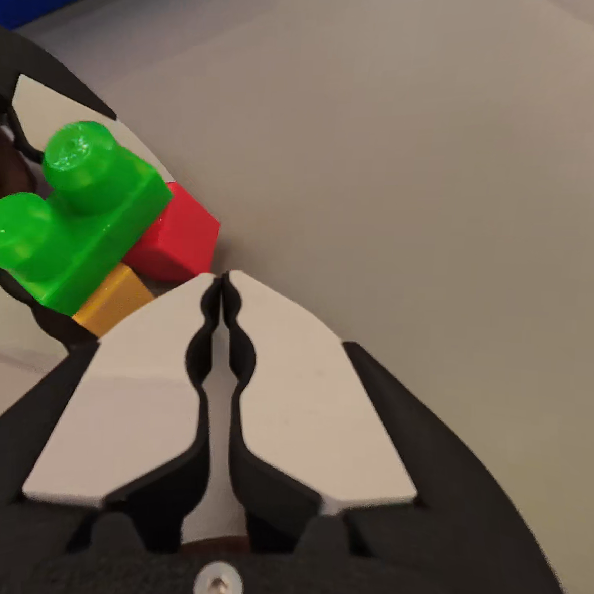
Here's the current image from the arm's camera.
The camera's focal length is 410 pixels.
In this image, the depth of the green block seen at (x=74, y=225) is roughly 0.131 metres.
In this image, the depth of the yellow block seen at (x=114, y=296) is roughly 0.155 metres.
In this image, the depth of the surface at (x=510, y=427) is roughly 0.177 metres.
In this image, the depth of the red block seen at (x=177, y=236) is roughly 0.167 metres.
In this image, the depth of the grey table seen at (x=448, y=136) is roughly 0.230 metres.
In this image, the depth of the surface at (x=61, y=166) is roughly 0.119 metres.
